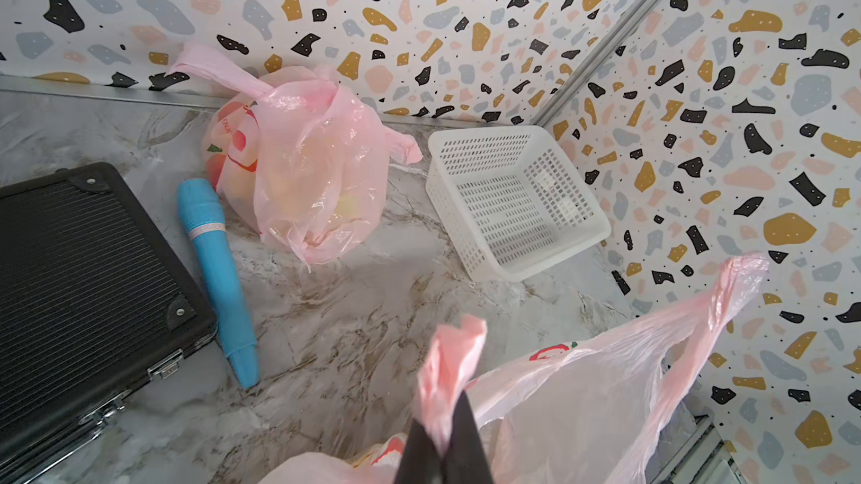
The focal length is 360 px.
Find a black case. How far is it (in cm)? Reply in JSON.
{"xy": [54, 293], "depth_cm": 29.9}
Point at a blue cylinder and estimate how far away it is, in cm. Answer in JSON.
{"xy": [216, 270], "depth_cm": 39.6}
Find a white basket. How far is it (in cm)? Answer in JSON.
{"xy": [516, 199], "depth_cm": 76.9}
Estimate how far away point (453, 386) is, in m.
0.088
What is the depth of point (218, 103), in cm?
54.2
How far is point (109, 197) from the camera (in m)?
0.357
